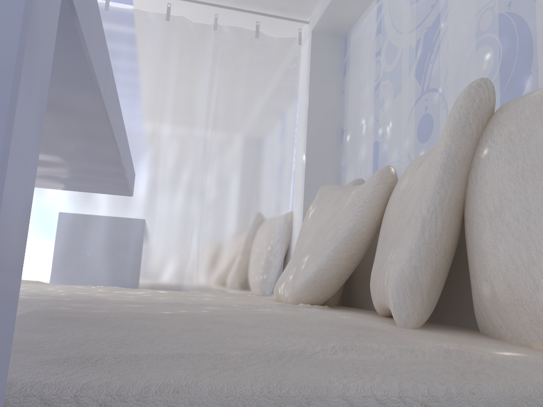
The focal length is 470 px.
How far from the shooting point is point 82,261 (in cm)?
227

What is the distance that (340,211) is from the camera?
60.3 inches

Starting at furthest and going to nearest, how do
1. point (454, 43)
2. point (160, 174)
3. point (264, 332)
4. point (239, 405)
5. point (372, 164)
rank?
point (160, 174)
point (372, 164)
point (454, 43)
point (264, 332)
point (239, 405)

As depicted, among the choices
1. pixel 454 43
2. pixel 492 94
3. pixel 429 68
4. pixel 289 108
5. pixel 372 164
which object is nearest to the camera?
pixel 492 94

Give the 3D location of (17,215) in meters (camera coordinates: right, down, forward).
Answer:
(-0.15, 0.01, 0.28)

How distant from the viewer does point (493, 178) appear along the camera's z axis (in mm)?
847

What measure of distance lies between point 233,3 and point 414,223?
211cm

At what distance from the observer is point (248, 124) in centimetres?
256

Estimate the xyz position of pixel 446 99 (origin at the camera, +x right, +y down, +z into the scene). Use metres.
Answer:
(0.61, -0.36, 1.64)

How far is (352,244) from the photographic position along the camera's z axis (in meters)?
1.37

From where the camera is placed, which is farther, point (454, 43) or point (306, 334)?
point (454, 43)

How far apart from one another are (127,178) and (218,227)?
4.64 feet

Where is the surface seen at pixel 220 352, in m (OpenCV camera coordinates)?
(-0.05, 0.15, 0.47)

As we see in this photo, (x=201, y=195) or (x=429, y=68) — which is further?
(x=201, y=195)

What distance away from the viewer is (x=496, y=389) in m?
0.41

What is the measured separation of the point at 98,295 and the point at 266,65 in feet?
5.49

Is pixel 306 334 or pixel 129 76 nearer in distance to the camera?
pixel 306 334

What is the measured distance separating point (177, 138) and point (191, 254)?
606 mm

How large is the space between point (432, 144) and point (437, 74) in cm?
26

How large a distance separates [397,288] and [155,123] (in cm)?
184

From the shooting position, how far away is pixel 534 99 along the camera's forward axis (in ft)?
2.80

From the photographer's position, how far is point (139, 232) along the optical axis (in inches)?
93.3

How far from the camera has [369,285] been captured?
164 cm
